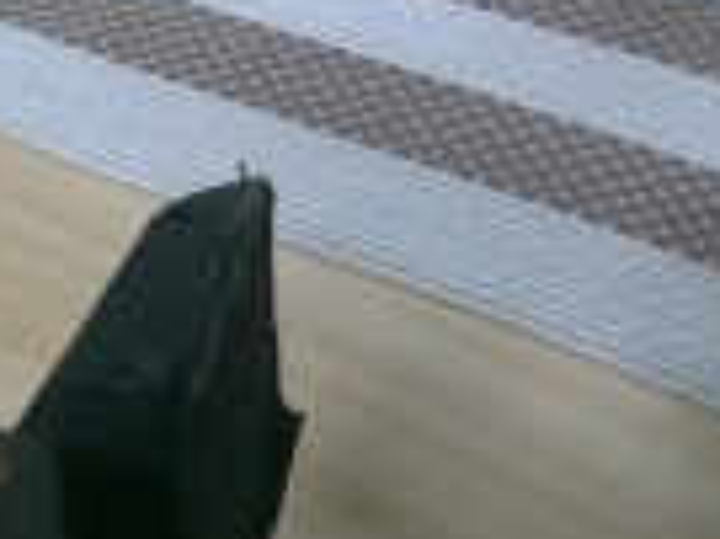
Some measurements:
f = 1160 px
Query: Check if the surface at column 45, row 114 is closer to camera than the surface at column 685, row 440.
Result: No.
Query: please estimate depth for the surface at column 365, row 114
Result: It's 136 mm away.
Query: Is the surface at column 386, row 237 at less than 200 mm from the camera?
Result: Yes.
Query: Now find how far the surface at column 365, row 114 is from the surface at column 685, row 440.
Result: 52 mm
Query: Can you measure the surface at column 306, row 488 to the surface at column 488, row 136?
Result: About 44 mm.
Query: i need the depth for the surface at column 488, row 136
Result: It's 132 mm away.
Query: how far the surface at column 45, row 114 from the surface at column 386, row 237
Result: My estimate is 46 mm.
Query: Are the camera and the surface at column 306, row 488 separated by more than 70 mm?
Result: Yes.
